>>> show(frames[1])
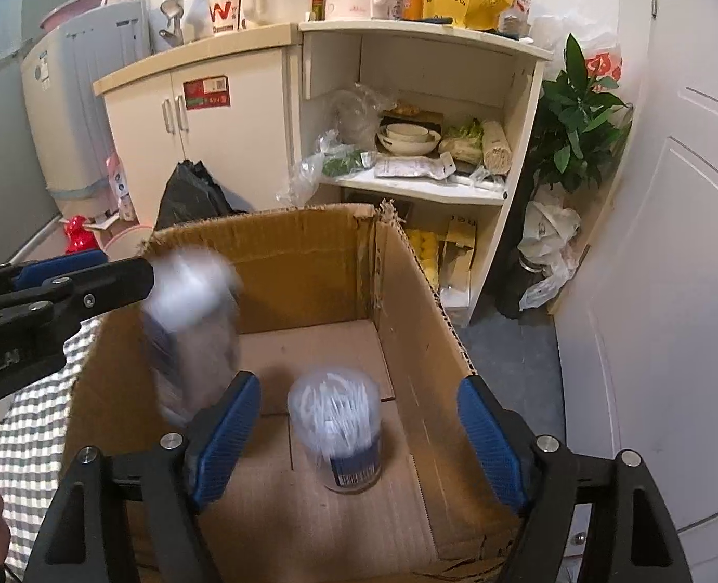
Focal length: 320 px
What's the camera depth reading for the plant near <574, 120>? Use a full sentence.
The camera is separated from the plant near <574, 120> by 51.2 centimeters.
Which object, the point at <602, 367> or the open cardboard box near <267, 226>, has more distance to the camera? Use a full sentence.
Looking at the point at <602, 367> and the open cardboard box near <267, 226>, the one further back is the point at <602, 367>.
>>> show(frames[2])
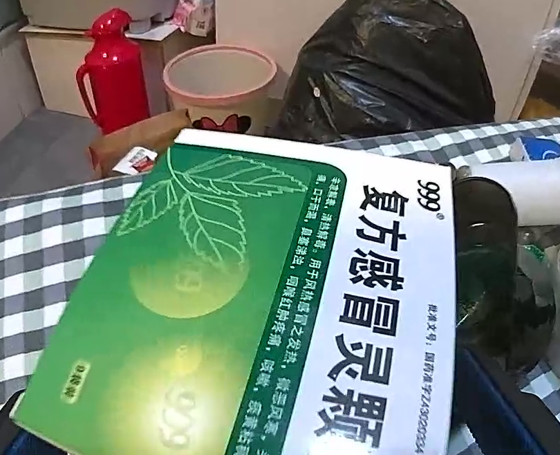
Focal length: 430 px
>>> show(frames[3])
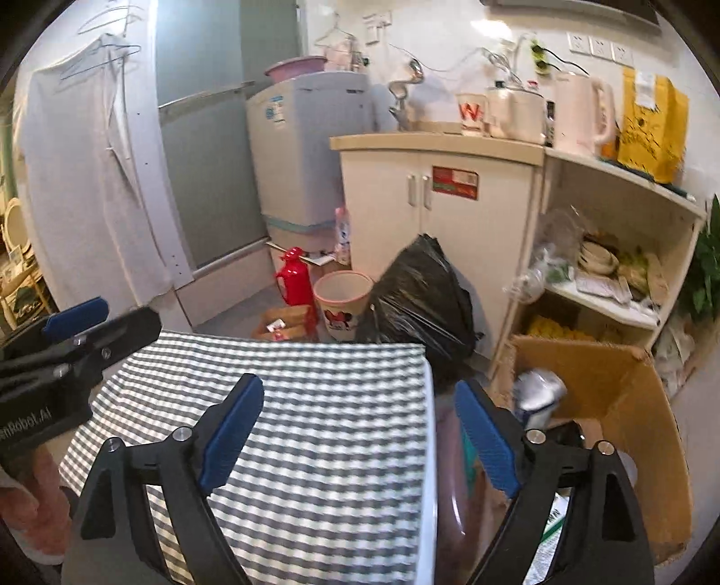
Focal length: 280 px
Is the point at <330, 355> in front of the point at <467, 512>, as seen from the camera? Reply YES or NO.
NO
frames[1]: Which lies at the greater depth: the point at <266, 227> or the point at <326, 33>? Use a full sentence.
Comparing how far the point at <266, 227> and the point at <326, 33> are from the camera, the farther is the point at <326, 33>.
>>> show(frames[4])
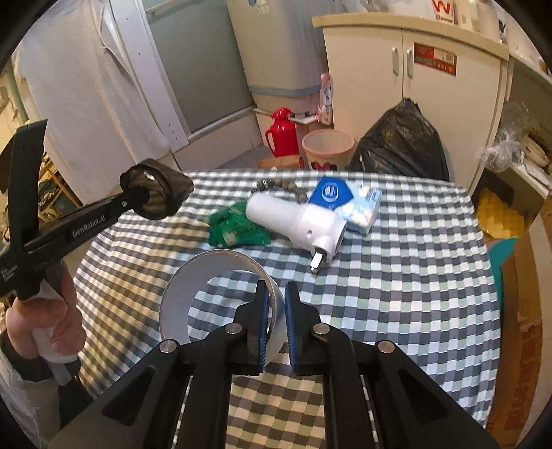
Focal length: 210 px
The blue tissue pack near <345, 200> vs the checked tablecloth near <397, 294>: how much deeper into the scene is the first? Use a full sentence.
Relative to the checked tablecloth near <397, 294>, the blue tissue pack near <345, 200> is further back by 5.6 centimeters.
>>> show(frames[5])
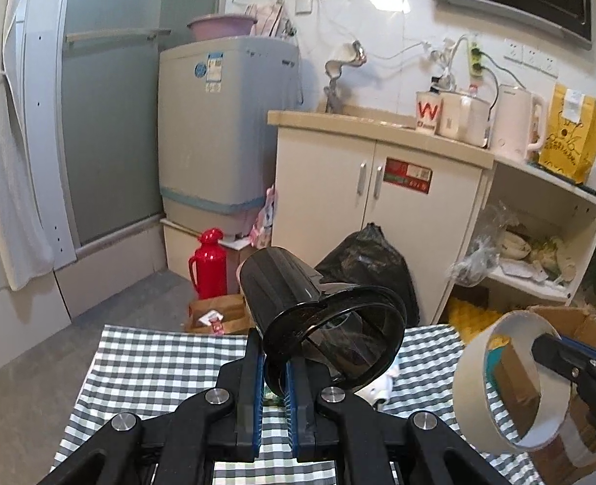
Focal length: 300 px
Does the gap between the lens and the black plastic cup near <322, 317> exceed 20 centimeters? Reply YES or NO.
NO
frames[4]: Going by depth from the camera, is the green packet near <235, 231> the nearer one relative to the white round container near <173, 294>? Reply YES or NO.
NO
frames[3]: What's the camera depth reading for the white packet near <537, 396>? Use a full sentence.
In camera coordinates, the white packet near <537, 396> has a depth of 22.9 centimeters.
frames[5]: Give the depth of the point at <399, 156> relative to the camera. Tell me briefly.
The depth of the point at <399, 156> is 85.1 centimeters.
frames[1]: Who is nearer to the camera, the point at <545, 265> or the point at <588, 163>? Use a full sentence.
Of the point at <545, 265> and the point at <588, 163>, the shallower in depth is the point at <588, 163>.
